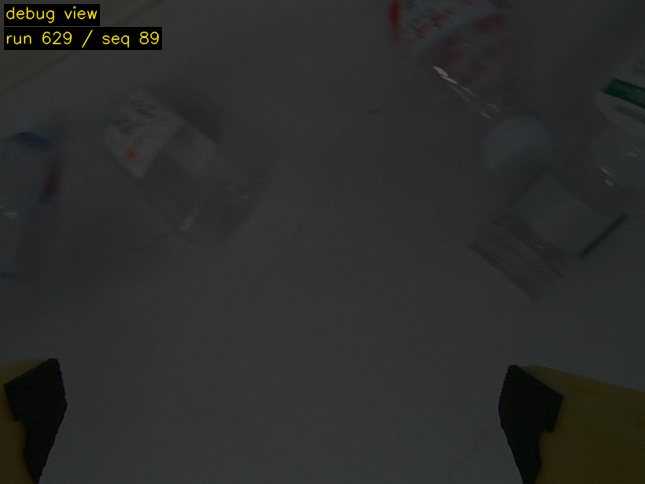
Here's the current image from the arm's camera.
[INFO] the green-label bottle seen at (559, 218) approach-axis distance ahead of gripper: 4 inches
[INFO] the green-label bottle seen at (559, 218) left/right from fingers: 5 inches right
